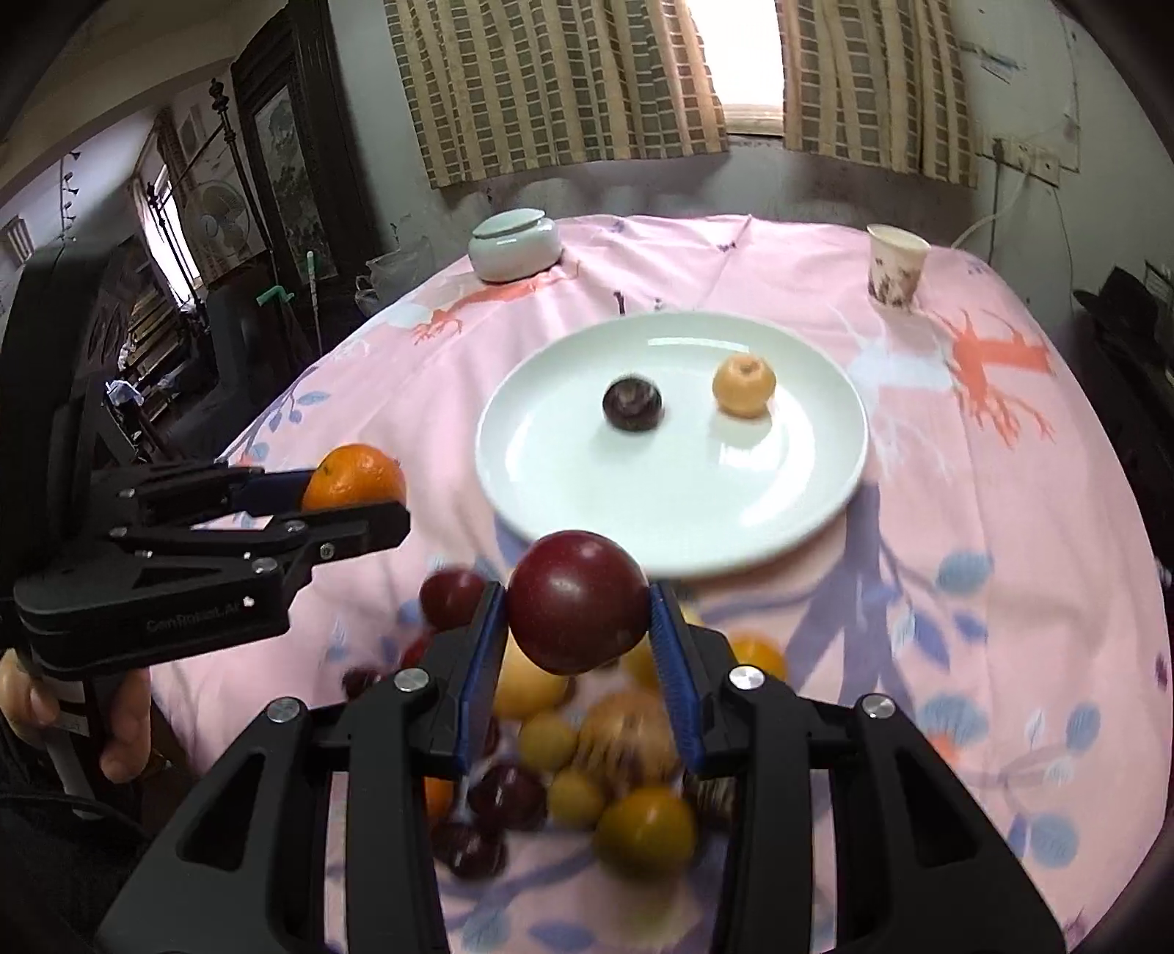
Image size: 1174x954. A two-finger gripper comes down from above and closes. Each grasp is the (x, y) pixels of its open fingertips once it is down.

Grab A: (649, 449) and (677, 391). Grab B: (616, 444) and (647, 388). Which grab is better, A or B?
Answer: B

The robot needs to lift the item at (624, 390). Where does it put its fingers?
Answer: [[591, 420], [676, 408]]

